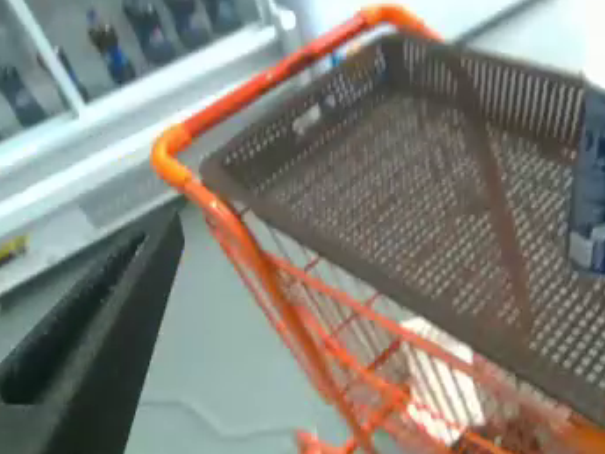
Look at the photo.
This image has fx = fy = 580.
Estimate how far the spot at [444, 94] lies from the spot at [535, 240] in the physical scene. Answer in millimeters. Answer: About 261 mm.
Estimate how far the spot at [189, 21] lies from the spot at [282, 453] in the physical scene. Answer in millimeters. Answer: About 1281 mm.
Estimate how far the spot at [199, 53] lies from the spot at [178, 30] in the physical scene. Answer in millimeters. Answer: About 90 mm.
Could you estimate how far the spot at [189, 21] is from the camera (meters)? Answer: About 1.823 m.
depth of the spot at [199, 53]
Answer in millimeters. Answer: About 1835 mm.
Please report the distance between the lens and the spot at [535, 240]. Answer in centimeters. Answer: About 59.6 cm.
